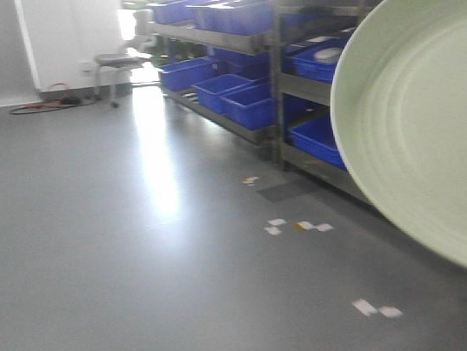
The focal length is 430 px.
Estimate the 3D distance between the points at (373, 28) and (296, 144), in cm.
203.6
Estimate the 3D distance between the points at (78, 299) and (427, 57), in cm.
151.4
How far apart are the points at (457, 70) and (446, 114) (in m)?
0.04
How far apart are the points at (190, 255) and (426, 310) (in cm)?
92.6
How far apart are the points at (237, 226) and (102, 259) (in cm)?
59.7
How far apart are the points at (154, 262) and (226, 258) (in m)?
0.29
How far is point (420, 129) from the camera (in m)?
0.25
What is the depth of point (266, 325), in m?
1.37
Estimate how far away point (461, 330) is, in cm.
133.1
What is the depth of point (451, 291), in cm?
150.0
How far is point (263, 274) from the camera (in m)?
1.63
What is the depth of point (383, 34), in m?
0.29
